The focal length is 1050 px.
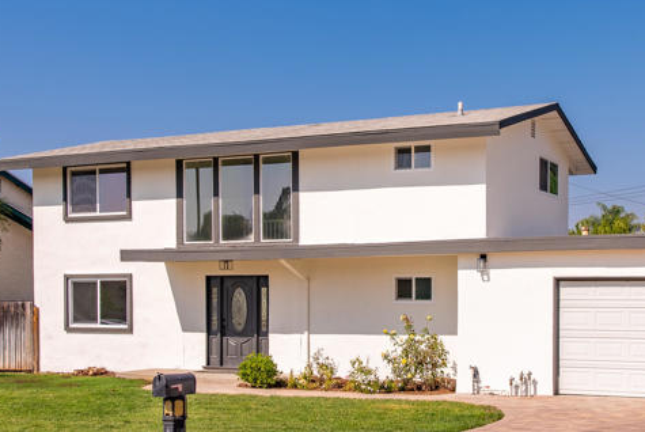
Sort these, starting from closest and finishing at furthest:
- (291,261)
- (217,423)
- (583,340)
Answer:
1. (217,423)
2. (583,340)
3. (291,261)

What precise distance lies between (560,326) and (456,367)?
7.57 feet

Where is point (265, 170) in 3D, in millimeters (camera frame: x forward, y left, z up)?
(23071, 1238, 1000)

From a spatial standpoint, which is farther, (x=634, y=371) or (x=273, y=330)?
(x=273, y=330)

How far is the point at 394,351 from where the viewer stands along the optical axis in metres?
21.0

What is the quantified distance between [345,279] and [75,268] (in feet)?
23.2

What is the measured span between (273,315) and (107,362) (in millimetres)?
4538

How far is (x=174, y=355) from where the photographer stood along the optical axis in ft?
78.9

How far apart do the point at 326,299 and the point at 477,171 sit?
14.2 ft

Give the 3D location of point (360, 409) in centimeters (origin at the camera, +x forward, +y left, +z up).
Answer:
(1662, -60, -302)

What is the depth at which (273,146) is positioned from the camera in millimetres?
22201

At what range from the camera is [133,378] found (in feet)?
74.1

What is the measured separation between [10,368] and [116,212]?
15.4 feet

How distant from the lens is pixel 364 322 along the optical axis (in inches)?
858

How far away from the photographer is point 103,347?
2489cm

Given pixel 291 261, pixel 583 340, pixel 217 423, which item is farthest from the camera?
pixel 291 261

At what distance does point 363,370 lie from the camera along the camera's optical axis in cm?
2040

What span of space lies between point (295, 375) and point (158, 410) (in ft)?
16.3

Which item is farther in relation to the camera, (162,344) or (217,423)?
(162,344)

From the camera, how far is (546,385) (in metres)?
18.4

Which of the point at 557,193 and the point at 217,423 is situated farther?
the point at 557,193

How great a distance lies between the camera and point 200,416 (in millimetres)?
16061

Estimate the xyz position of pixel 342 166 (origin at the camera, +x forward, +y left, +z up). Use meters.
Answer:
(22.03, -0.43, 1.04)
